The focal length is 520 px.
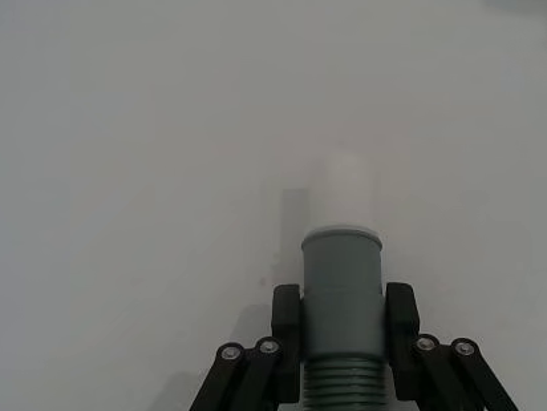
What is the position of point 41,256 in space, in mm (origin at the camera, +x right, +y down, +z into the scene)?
(-78, 17, 183)

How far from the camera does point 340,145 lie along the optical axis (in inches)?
7.34

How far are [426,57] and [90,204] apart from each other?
0.136 meters

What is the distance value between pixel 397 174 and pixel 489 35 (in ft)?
0.256

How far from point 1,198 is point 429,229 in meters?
0.149

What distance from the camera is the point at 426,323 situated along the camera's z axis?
0.498 feet

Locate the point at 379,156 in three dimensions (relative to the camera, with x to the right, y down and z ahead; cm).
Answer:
(3.7, -1.7, 18.2)

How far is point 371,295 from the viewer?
0.471ft

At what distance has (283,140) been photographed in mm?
198

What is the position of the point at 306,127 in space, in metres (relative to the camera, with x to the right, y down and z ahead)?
(0.012, -0.028, 0.192)

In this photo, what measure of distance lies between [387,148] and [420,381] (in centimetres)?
8.4

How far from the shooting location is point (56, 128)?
207 millimetres

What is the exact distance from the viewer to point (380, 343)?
13.7 centimetres

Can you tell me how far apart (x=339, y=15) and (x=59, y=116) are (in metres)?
0.115

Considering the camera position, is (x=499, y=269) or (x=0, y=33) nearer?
(x=499, y=269)

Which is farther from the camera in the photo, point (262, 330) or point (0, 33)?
point (0, 33)

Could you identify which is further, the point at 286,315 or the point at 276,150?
the point at 276,150

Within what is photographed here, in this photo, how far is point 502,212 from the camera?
0.166m

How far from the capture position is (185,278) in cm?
17.7

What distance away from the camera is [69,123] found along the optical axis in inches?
8.18

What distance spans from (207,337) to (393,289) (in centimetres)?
6.2
